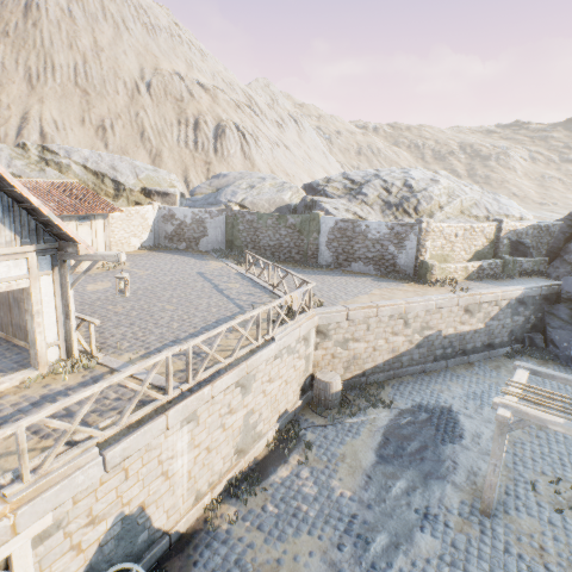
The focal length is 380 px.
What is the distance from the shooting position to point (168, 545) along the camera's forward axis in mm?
8473

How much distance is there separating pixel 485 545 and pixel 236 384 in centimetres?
683

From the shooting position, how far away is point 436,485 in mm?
10903

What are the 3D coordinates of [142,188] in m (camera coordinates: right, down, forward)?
(-10.79, -7.32, 27.84)

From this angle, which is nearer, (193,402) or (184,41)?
(193,402)

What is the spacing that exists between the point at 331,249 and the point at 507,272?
10.1 meters

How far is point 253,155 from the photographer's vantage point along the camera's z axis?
54288mm

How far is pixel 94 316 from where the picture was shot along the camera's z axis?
1298cm

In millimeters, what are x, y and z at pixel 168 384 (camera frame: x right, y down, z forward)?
(-2473, 2040, 7974)

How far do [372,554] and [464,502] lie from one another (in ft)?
10.5

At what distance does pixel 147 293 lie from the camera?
52.2 feet

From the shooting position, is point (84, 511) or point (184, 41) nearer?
point (84, 511)

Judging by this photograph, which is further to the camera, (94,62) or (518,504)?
(94,62)

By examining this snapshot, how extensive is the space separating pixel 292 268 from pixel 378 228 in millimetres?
5278

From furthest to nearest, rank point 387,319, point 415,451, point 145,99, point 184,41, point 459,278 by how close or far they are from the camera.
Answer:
point 184,41 > point 145,99 > point 459,278 > point 387,319 > point 415,451

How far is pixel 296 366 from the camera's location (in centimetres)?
1340

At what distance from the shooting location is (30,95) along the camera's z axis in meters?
47.2

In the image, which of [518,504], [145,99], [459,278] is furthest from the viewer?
[145,99]

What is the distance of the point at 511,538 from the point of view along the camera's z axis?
944 cm

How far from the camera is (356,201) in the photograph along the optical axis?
28175mm

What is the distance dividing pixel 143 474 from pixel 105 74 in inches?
2540

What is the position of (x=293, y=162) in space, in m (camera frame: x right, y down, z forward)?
(1.19, -20.94, 63.64)

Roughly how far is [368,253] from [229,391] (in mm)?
13977
